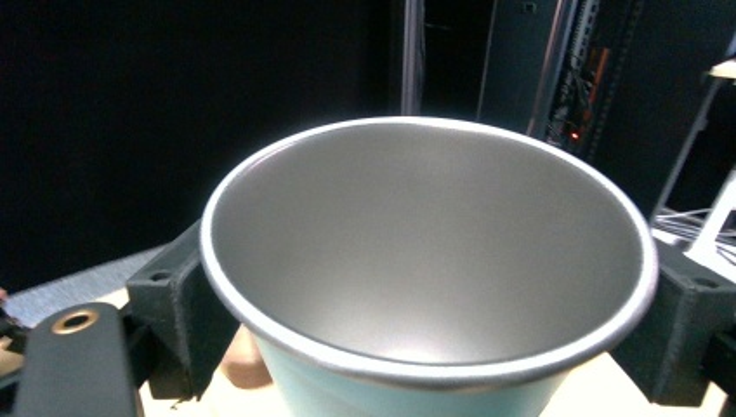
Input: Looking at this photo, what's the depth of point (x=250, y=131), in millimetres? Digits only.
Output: 1148
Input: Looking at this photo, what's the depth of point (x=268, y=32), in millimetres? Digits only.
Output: 1083
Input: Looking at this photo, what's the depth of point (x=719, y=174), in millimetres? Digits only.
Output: 1536
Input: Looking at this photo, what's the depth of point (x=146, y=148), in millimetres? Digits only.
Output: 973
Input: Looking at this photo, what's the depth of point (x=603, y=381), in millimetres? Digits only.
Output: 328
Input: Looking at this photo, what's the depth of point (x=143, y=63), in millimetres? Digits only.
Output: 910
